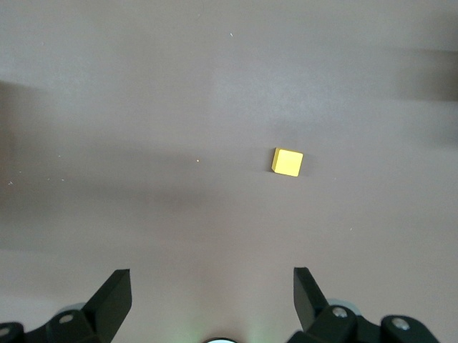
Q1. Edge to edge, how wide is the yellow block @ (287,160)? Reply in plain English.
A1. I'd say 0.056 m.

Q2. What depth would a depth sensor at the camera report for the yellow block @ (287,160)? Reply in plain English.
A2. The depth is 0.569 m.

